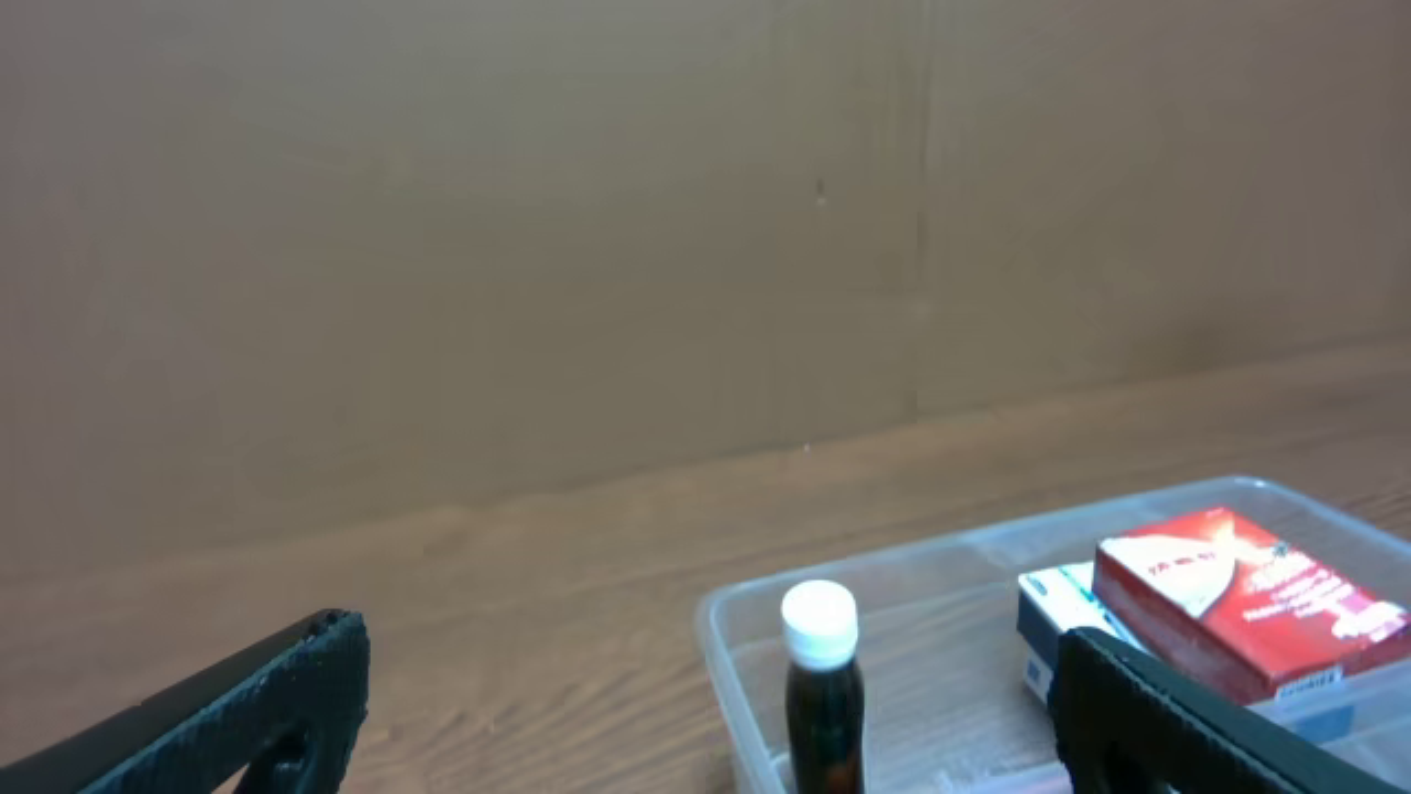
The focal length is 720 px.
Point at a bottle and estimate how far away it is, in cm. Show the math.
Pixel: (821, 607)
Edge pixels: (787, 689), (859, 685)
Size in the image = √((859 - 787)² + (689 - 685)²) = 72 px
True size ≈ 2.9 cm
Distance = focal length · true size / size in the image = 720 · 2.9 / 72 = 29.0 cm
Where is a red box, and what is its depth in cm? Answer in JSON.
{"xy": [1242, 609], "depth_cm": 28.5}
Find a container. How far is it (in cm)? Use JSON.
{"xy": [957, 720], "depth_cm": 37.0}
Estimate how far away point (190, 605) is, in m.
0.511
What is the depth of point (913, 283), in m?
0.660
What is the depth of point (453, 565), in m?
0.537
